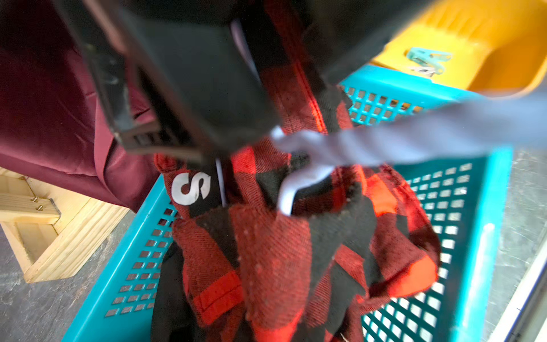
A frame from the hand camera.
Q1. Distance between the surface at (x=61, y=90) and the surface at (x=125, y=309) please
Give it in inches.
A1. 7.6 inches

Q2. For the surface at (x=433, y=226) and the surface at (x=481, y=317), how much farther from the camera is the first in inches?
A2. 1.9 inches

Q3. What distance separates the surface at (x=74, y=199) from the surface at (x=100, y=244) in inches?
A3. 3.9 inches

